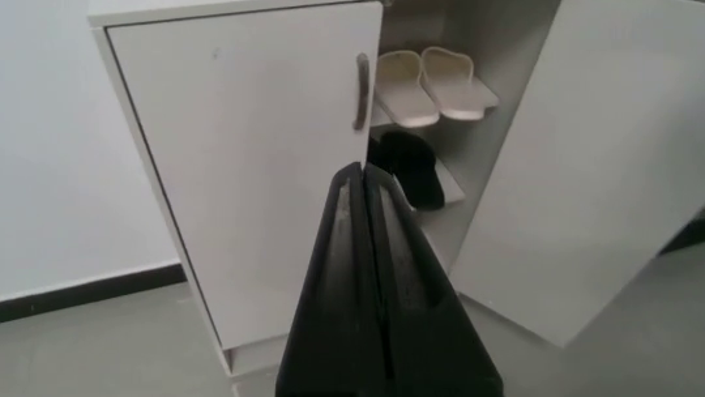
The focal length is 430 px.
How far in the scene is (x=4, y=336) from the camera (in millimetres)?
904

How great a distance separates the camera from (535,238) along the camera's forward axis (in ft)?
2.35

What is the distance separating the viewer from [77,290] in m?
0.93

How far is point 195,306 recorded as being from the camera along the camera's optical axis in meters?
0.99

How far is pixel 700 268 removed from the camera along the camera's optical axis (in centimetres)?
121.6

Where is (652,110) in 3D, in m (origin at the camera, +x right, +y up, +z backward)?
(0.348, 0.103, -0.516)

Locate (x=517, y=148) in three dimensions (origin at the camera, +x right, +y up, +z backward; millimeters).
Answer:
(238, 73, -635)

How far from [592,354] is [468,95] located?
0.75 meters

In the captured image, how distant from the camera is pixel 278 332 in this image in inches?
31.66

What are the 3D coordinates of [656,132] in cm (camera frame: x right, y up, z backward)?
(36.0, 7.9, -52.9)

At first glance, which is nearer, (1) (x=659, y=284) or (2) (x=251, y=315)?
(2) (x=251, y=315)

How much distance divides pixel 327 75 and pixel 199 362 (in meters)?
0.74

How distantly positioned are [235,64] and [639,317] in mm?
1163

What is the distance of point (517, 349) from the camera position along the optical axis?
101.5 cm

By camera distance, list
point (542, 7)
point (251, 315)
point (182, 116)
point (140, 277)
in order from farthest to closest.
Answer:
point (140, 277) > point (251, 315) > point (542, 7) > point (182, 116)

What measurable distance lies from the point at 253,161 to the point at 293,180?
0.202ft

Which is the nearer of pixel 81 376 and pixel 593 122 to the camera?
pixel 593 122

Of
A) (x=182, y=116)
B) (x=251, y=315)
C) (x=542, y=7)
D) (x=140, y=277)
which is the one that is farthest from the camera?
(x=140, y=277)

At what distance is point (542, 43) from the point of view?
55.0 cm

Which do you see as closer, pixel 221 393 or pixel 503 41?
pixel 503 41

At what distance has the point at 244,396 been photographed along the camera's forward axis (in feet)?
2.88

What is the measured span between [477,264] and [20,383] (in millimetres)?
961

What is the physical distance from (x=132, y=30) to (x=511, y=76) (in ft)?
1.63
